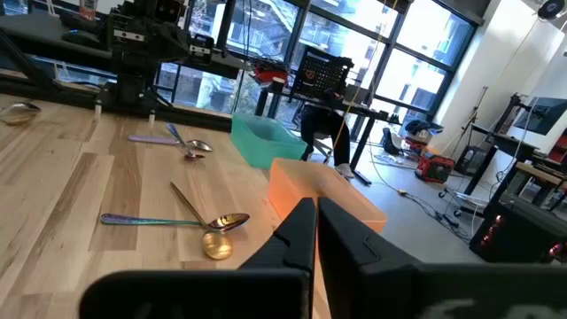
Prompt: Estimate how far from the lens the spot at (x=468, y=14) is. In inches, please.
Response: About 173.9 inches from the camera.

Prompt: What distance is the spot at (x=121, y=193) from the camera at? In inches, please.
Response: It's 15.3 inches away.

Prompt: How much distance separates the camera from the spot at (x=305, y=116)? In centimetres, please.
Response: Close to 327.2 centimetres.

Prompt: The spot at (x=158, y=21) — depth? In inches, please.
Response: Looks like 20.7 inches.

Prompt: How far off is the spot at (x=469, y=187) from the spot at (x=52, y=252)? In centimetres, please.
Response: The distance is about 418.9 centimetres.

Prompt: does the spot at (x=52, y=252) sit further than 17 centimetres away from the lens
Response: yes

